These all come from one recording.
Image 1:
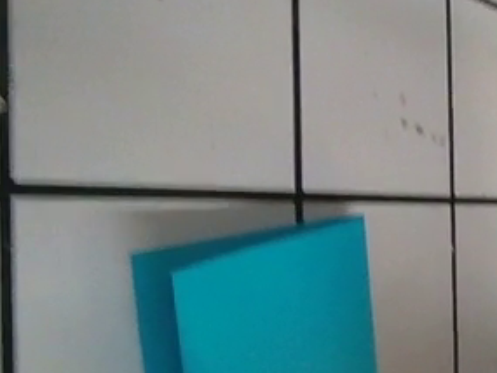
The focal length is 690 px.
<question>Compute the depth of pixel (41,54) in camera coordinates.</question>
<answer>about 18.2 cm</answer>
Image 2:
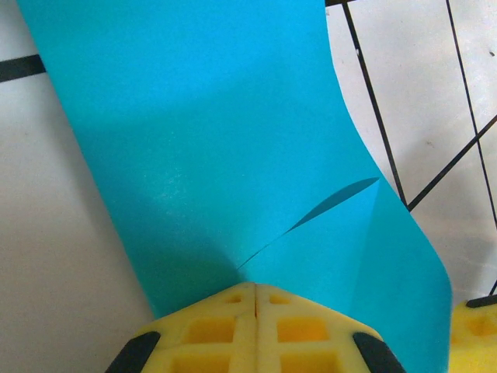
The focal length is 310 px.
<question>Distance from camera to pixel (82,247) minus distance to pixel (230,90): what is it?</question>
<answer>about -2.1 cm</answer>
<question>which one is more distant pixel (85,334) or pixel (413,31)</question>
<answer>pixel (413,31)</answer>
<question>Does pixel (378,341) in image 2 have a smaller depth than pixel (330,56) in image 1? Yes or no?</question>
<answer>yes</answer>
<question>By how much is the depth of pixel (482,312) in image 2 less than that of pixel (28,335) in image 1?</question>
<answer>4.4 cm</answer>
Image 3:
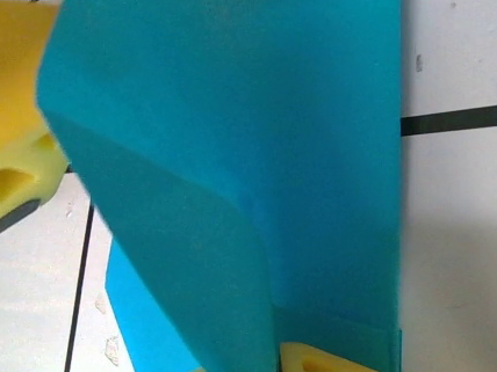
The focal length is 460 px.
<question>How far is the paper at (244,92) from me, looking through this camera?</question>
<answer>about 11.1 cm</answer>
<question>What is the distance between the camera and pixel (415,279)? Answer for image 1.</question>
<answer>about 28.4 cm</answer>
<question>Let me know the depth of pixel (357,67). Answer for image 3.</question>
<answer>about 10.1 cm</answer>
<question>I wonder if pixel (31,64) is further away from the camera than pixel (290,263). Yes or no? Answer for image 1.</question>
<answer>no</answer>
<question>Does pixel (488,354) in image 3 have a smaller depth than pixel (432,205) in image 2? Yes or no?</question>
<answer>yes</answer>
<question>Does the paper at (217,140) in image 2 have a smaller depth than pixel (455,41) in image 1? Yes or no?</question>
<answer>yes</answer>
